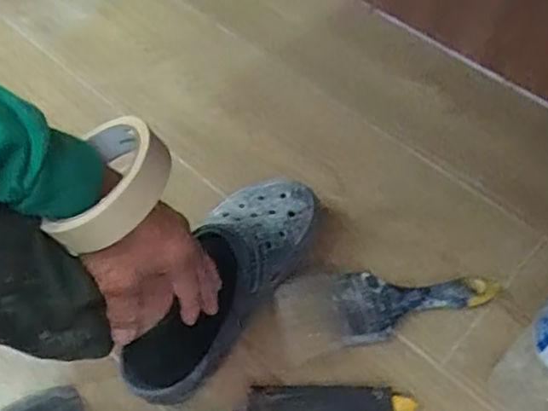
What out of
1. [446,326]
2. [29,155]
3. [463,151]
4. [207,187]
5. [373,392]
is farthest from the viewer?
[463,151]

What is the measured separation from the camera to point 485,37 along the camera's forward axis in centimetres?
76.2

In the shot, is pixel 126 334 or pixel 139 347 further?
pixel 139 347

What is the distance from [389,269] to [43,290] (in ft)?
1.180

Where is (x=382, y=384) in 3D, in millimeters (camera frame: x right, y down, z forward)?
(96, 159, 544)

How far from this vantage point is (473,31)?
76.4cm

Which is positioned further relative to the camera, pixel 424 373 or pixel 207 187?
pixel 207 187

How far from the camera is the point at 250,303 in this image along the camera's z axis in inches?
22.30

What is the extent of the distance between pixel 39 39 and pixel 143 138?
552 millimetres

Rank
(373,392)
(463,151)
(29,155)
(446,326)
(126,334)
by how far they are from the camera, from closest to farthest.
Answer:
(29,155)
(126,334)
(373,392)
(446,326)
(463,151)

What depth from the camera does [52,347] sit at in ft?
1.388

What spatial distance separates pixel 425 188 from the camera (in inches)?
26.55

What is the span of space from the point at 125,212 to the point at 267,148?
1.190 ft

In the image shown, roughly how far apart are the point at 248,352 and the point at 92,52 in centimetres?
48.7

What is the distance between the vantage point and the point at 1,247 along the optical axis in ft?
1.171

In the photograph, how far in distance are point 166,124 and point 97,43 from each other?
0.609 ft

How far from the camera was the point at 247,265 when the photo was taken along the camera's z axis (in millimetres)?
563

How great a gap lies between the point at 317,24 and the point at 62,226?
1.839ft

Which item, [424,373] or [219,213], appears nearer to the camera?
[424,373]

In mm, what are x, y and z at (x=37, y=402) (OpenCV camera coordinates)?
(-174, 146, 451)

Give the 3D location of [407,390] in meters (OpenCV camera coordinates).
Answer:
(0.120, 0.166, 0.552)

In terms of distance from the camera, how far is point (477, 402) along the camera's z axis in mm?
546

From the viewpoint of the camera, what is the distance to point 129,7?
0.762 m
